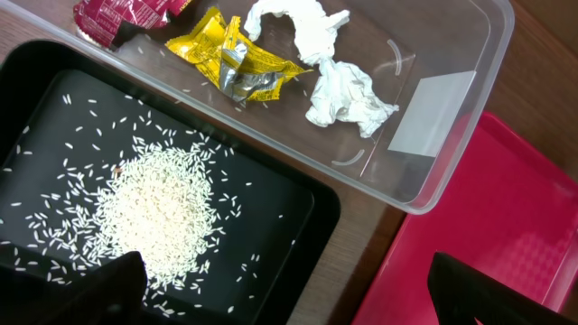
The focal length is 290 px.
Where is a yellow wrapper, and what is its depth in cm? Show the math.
Pixel: (247, 71)
Opposite edges: (195, 26), (279, 94)
Span in pixels = √((279 - 195)² + (94 - 26)²) = 108 px
Physical span ≈ 9.0 cm
Depth = focal length · physical span / span in pixels = 290 · 9.0 / 108 = 24.2 cm
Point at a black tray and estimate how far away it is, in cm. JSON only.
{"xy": [47, 71], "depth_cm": 22.0}
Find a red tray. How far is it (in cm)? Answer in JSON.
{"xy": [500, 222], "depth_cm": 37.5}
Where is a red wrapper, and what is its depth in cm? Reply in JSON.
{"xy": [101, 14], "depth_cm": 21.4}
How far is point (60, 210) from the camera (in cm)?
23.5
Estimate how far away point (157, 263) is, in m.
0.26
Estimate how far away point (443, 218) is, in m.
0.35
